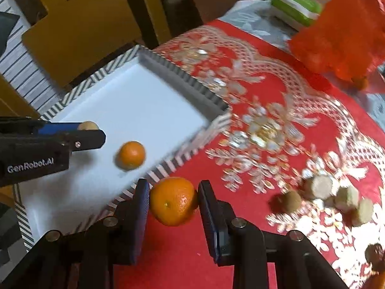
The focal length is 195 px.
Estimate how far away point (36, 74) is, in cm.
58.4
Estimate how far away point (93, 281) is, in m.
0.046
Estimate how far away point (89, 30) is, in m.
0.565
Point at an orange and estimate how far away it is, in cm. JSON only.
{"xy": [130, 155], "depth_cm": 21.8}
